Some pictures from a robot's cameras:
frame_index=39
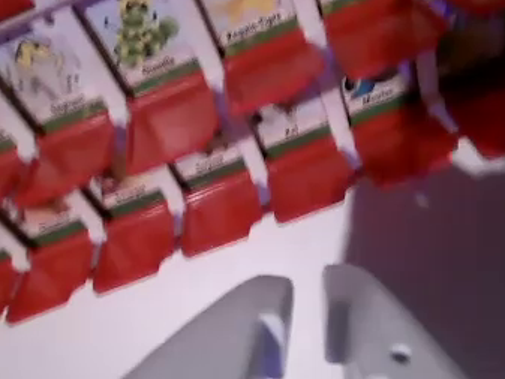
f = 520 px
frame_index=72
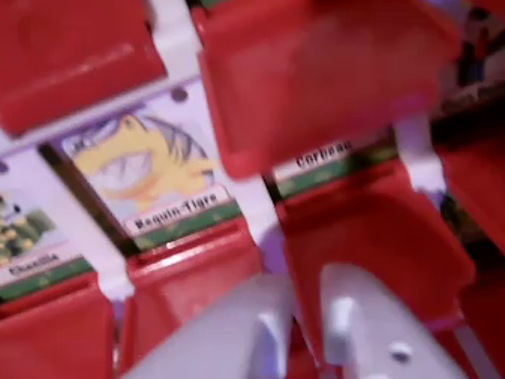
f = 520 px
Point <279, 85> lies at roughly 58 mm from the camera.
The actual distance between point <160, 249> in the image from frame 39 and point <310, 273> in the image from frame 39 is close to 59 mm.
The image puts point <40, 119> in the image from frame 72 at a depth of 76 mm.
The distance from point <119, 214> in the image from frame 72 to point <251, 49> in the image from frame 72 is 47 mm.
